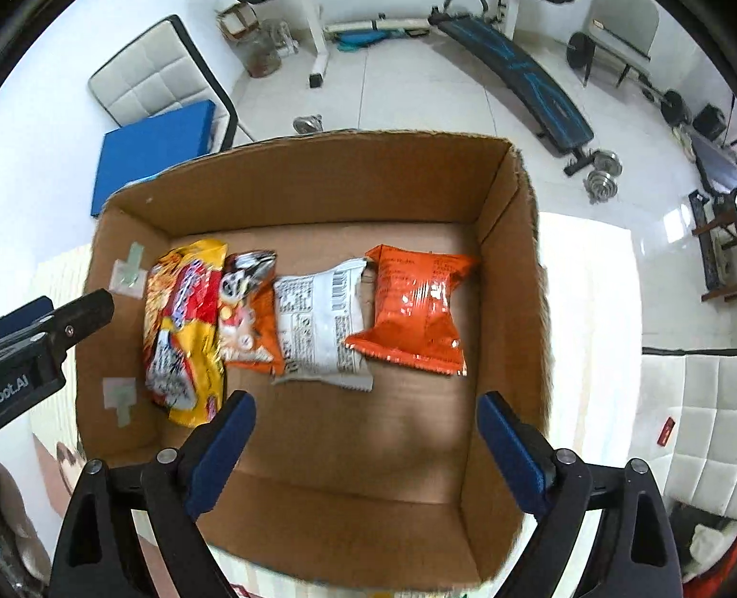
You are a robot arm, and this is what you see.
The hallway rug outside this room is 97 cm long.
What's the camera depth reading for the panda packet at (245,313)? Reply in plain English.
207 millimeters.
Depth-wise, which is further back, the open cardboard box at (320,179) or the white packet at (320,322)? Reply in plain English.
The white packet is further away.
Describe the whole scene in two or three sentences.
An open cardboard box holding four snack-like packets sits on a light-coloured surface, with two dark gripper fingers reaching over it. Behind it is a pale tiled floor with white padded chairs, a dark exercise bench and some weights.
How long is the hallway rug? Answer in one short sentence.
The hallway rug is 97 cm long.
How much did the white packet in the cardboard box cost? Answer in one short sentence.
I can't tell the packet's price from the photo.
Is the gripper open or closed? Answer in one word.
Open
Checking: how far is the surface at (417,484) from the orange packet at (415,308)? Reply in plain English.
roughly 147 millimeters
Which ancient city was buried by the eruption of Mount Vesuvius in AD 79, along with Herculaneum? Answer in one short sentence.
Pompeii was buried along with Herculaneum.
